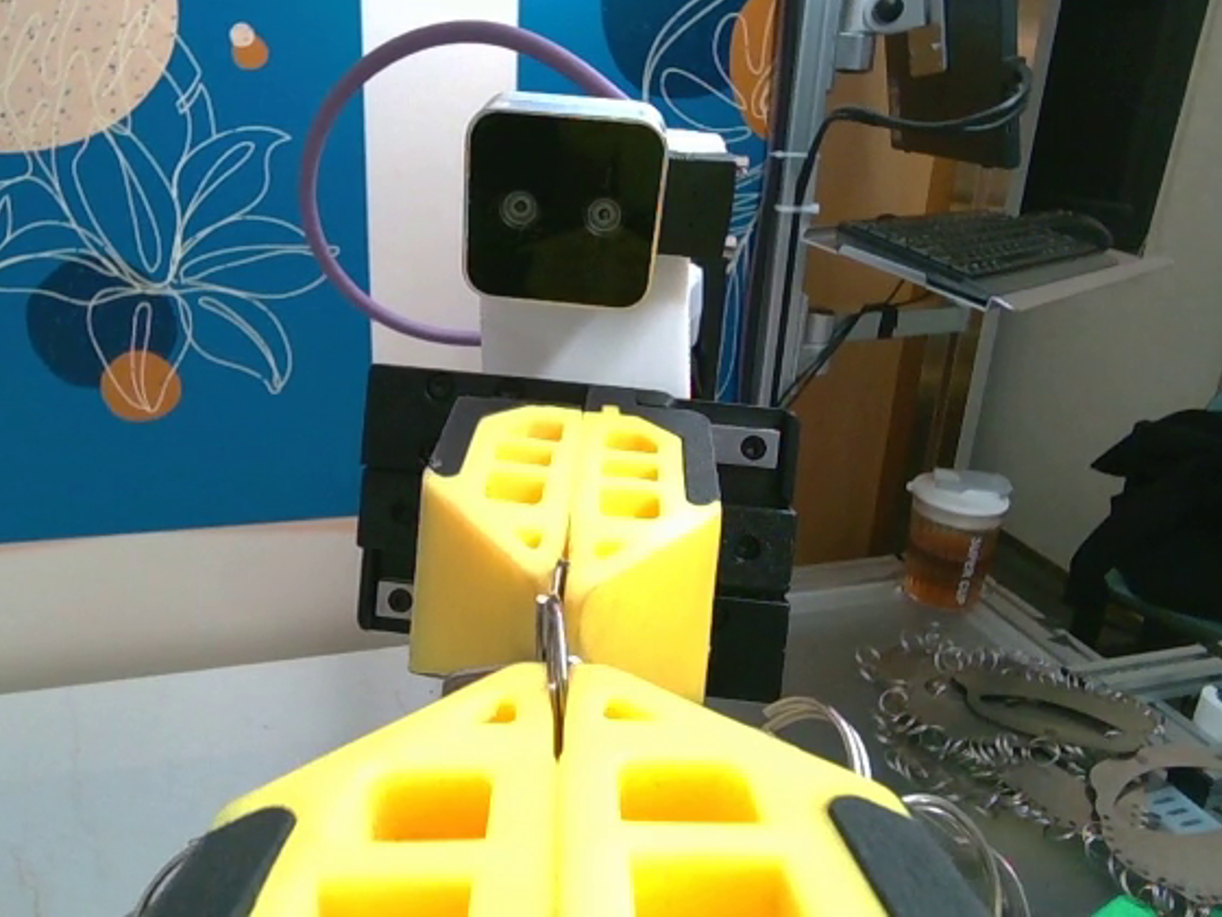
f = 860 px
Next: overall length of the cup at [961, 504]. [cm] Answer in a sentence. It's about 14.3 cm long.
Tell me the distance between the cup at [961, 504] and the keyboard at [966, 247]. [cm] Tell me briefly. roughly 26.6 cm
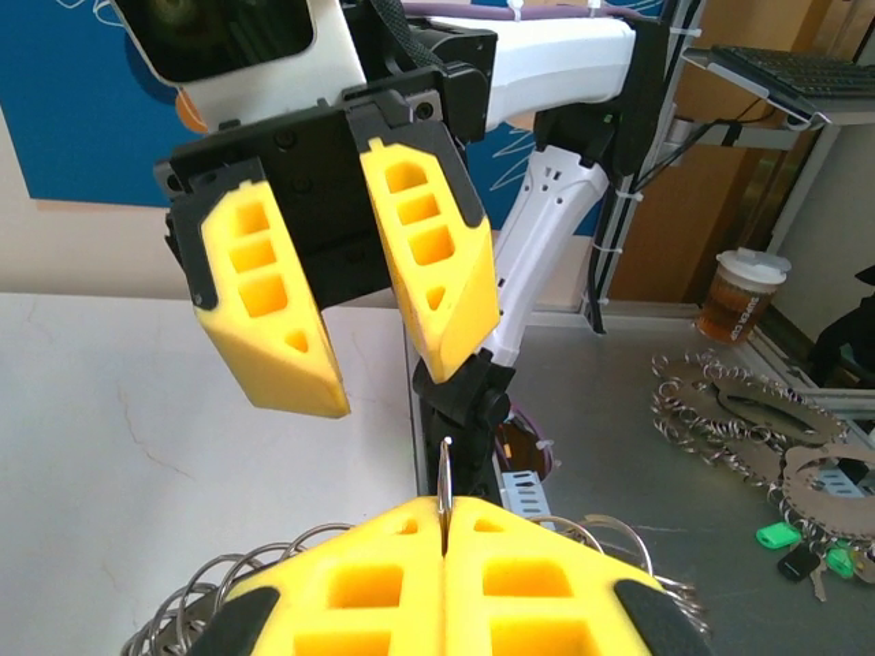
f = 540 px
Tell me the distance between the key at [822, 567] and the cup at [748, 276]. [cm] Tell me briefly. roughly 40.3 cm
